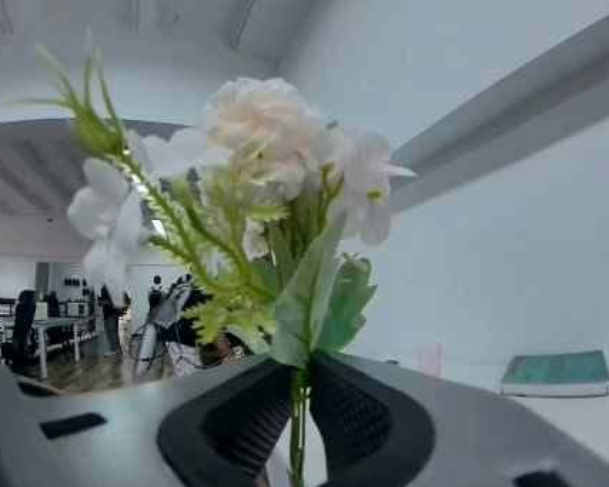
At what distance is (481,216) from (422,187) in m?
0.247

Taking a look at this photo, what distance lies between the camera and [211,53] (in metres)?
1.401

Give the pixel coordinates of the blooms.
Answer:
[256, 192]

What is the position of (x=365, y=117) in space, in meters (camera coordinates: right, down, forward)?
(0.252, -0.513, 0.791)

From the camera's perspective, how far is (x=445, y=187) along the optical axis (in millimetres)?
666

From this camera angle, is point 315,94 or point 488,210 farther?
point 315,94

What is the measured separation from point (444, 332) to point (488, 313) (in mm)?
170

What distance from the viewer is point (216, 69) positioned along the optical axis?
1.387 meters

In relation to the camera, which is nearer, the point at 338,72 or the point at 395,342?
the point at 395,342

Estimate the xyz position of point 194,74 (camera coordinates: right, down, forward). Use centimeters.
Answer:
(-83.2, -129.1, 128.3)

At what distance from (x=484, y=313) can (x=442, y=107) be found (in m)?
0.626

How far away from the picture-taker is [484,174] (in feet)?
1.786

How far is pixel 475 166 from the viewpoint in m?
0.567

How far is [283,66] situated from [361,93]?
1355 millimetres

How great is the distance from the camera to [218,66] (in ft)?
4.608

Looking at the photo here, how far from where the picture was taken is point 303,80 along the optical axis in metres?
1.289

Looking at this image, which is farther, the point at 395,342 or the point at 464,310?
the point at 395,342

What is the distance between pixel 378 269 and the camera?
3.043 ft
